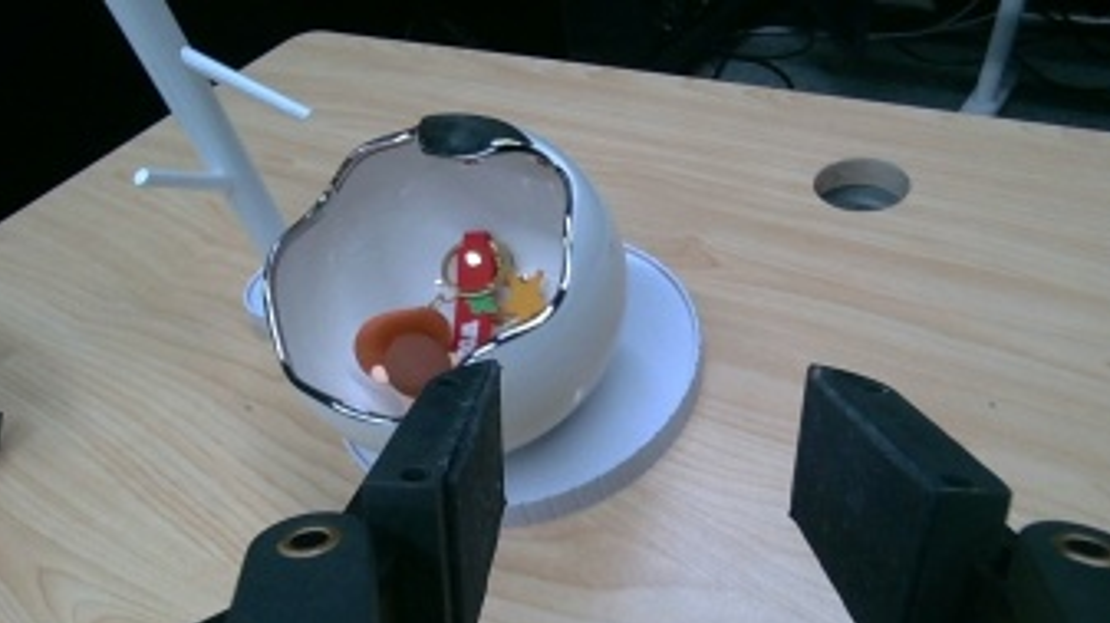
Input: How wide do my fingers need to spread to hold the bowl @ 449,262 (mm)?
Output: about 119 mm
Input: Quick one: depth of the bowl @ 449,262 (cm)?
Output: about 32 cm
